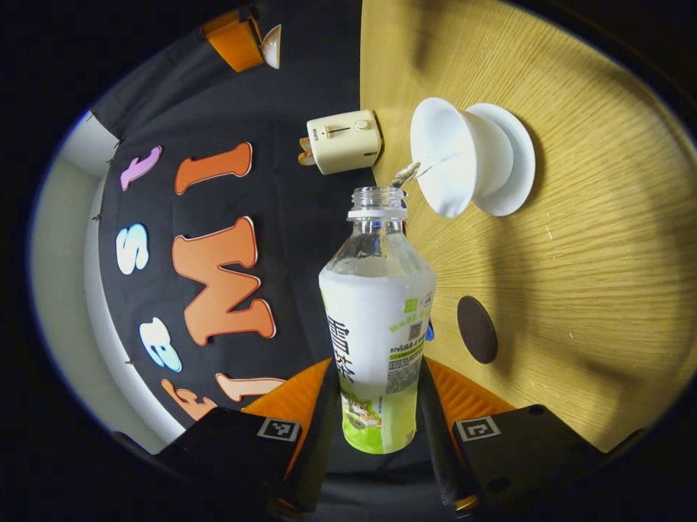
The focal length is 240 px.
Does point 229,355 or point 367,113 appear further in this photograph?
point 229,355

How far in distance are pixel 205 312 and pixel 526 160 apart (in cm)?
70.8

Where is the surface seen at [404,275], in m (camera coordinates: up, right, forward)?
(-0.006, 0.021, 0.084)

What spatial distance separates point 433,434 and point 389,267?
0.077 metres

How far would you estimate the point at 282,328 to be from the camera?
1.792 ft

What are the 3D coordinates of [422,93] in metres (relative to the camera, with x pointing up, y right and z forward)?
(0.203, 0.071, 0.175)

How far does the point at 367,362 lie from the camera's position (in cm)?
9.0

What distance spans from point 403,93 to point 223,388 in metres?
0.897

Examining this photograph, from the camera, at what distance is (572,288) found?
0.079m

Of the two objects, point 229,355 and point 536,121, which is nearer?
point 536,121

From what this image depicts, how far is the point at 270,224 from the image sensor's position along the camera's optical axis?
0.586m

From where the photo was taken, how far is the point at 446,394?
3.32 inches

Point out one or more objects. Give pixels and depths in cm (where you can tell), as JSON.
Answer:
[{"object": "white teacup", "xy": [450, 155]}, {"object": "white saucer", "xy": [518, 172], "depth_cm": 8.8}, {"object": "wooden table", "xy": [602, 253]}]

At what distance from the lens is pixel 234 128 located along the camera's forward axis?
55.4 cm

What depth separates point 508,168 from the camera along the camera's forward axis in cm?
8.8

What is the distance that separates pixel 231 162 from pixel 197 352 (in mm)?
655

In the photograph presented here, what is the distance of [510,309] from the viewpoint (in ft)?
0.487

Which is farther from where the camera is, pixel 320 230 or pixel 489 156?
pixel 320 230
